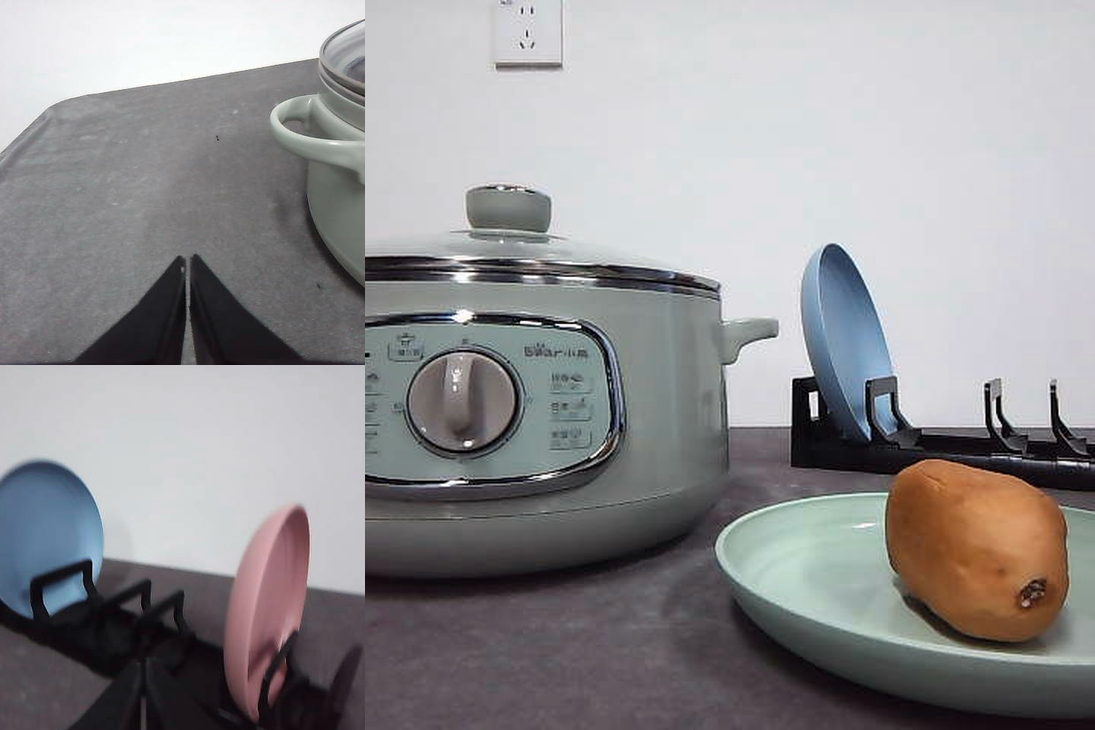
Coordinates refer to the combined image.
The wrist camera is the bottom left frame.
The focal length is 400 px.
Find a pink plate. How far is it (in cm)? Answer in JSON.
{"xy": [267, 609], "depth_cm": 41.5}
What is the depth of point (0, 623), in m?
0.511
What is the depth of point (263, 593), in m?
0.390
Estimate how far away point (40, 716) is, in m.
0.370
